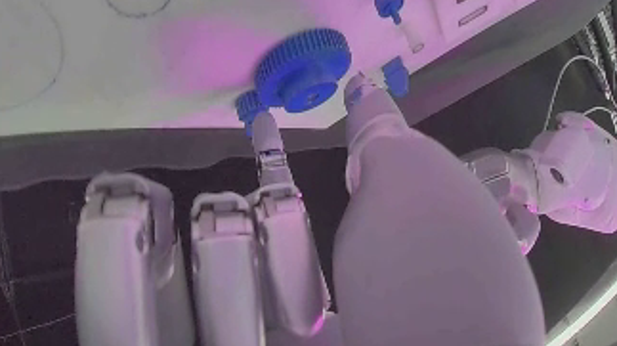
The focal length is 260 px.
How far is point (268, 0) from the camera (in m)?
0.100
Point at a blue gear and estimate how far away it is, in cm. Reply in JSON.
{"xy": [302, 71], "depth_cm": 14.1}
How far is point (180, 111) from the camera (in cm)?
14.5
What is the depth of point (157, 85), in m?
0.111
